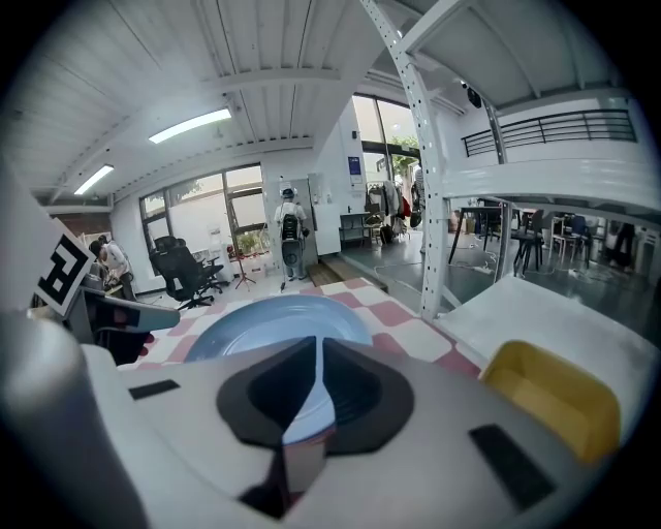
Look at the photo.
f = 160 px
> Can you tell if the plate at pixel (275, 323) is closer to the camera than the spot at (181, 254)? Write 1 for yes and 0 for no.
1
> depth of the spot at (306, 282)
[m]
2.63
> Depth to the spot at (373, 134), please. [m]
3.64
